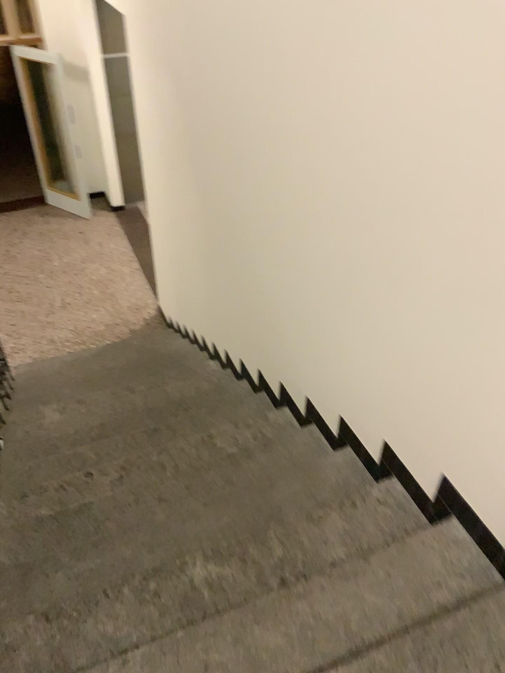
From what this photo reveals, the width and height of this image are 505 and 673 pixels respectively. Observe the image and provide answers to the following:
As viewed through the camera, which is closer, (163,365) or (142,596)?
(142,596)

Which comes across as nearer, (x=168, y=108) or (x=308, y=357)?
(x=308, y=357)

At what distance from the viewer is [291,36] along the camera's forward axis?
2080 mm

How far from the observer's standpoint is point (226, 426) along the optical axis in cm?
305

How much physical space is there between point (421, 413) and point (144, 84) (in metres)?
3.45

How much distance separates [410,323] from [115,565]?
132cm

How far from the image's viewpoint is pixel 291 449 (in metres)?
2.64

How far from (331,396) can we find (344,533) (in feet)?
2.29

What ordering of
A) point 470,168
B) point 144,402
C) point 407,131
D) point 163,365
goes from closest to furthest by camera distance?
1. point 470,168
2. point 407,131
3. point 144,402
4. point 163,365

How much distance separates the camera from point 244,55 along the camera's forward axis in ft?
8.17

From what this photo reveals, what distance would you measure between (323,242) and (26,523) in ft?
5.68

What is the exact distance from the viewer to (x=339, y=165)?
6.55 ft

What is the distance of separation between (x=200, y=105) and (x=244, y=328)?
1311mm

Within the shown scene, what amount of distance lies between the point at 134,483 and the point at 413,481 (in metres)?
1.25

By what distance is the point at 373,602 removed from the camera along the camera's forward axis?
1.62m

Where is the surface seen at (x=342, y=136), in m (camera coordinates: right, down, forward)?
(0.31, -0.66, 1.93)

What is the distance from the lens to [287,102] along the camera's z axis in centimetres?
224

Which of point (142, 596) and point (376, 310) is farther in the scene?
point (376, 310)

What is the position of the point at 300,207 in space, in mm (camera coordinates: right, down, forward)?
(204, -512, 2359)

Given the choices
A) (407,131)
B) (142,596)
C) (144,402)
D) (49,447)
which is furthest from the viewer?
(144,402)

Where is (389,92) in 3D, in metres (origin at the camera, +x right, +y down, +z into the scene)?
(0.40, -0.69, 1.64)

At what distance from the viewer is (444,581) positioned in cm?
166

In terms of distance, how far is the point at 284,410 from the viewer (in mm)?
3033
